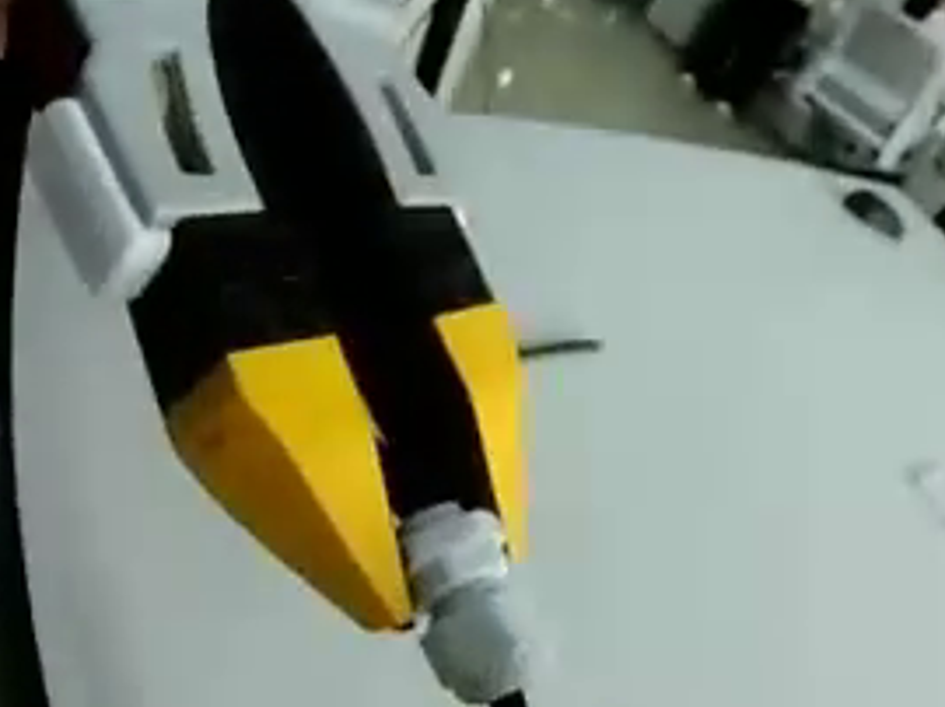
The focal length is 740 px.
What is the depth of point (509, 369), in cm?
13.7
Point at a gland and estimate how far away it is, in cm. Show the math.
Pixel: (470, 582)
Opposite edges: (423, 613), (512, 597)
Span in pixels = √((512 − 423)² + (613 − 597)²) = 90 px
True span ≈ 1.4 cm
Distance from the camera = focal length × true span ÷ span in pixels = 740 × 1.4 ÷ 90 = 11.5 cm
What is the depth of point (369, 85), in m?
0.14
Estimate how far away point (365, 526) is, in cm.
10.7
